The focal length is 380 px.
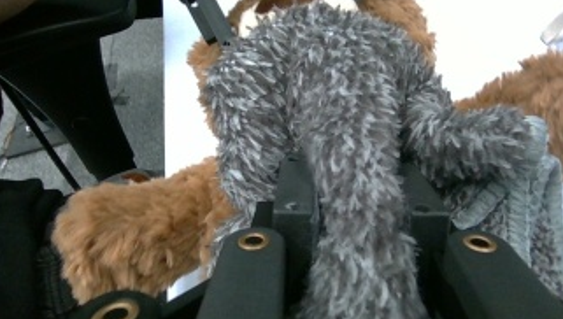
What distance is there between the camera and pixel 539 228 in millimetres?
95

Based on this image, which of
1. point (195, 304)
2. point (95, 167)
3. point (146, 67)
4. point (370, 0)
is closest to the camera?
point (195, 304)

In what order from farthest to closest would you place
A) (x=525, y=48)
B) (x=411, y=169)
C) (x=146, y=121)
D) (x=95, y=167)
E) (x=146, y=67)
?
(x=146, y=67) → (x=146, y=121) → (x=95, y=167) → (x=525, y=48) → (x=411, y=169)

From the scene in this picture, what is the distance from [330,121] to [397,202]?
0.023 m

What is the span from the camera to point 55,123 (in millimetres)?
476

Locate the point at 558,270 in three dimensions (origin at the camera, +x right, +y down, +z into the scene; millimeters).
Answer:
(73, 29, 95)

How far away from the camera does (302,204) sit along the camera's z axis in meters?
0.076

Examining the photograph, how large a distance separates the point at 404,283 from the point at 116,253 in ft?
0.396

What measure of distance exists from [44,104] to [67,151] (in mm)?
934

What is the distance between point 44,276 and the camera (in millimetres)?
300

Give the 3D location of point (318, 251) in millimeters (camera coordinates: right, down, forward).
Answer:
(7, 18, 73)

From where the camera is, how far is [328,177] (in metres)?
0.078

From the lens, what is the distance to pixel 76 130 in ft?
1.587

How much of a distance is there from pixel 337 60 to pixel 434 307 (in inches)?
2.30

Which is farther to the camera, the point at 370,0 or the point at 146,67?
the point at 146,67

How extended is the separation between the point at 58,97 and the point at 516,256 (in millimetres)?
480

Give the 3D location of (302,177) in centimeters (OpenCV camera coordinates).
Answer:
(0.5, 0.4, 8.5)

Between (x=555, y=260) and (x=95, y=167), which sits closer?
(x=555, y=260)

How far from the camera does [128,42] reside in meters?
1.573

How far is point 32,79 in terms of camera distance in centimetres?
40.8

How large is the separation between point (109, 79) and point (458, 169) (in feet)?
5.150

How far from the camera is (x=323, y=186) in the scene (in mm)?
78
